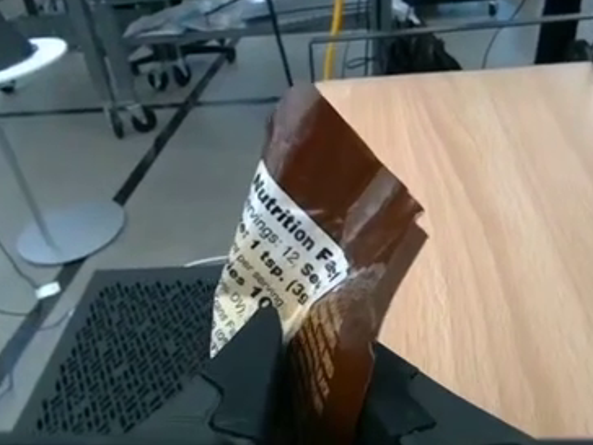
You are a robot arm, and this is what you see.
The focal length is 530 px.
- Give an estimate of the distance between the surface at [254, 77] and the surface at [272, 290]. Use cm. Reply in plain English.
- approx 297.1 centimetres
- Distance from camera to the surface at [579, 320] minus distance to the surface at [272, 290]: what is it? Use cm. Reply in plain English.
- 9.7 centimetres, approximately.
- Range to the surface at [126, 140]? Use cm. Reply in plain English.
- Depth: 245.5 centimetres.
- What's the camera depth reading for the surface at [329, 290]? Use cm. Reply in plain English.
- That's 9.1 centimetres.
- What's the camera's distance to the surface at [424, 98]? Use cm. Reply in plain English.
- 37.2 centimetres.
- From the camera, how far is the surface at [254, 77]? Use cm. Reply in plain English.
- It's 295.2 centimetres away.
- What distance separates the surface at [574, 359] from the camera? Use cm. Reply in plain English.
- I'd estimate 18.8 centimetres.
